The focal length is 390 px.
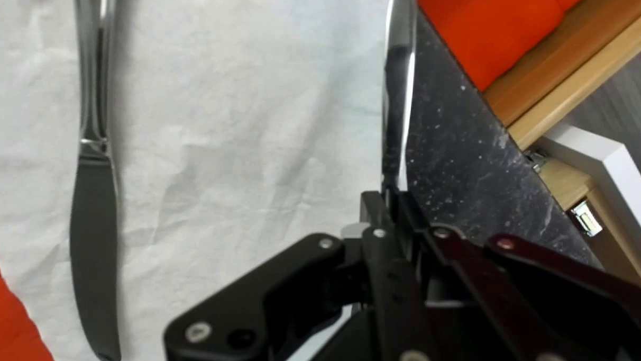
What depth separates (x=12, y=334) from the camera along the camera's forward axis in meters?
0.20

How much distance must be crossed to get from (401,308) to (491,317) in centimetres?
1.9

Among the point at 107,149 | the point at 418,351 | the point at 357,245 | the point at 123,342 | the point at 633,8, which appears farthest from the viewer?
the point at 633,8

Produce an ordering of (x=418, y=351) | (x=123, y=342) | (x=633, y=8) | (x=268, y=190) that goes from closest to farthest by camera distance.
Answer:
(x=418, y=351) < (x=268, y=190) < (x=123, y=342) < (x=633, y=8)

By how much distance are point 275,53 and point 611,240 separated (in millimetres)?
347

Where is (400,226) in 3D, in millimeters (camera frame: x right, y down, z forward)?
(33, 19, 160)

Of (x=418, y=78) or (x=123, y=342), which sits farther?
(x=123, y=342)

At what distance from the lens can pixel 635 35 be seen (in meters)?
0.29

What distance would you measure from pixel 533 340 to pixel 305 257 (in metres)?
0.06

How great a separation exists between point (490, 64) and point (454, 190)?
0.596 ft

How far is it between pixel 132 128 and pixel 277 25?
78 mm

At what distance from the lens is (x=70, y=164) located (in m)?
0.17

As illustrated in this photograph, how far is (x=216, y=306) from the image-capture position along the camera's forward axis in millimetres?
92

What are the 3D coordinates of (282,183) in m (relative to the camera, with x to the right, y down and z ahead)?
(-0.019, 0.002, 0.193)

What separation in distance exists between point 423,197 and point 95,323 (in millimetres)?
186

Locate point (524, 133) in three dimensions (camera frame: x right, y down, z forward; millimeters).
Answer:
(159, -37, 302)

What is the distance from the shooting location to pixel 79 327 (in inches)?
8.15

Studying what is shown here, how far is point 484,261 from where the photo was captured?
106mm

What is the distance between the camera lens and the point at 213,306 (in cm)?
9.2

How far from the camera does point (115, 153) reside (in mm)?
174

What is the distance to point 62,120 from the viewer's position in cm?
16.6

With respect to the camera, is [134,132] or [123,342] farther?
[123,342]

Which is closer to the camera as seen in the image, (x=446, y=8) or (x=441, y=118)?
(x=441, y=118)
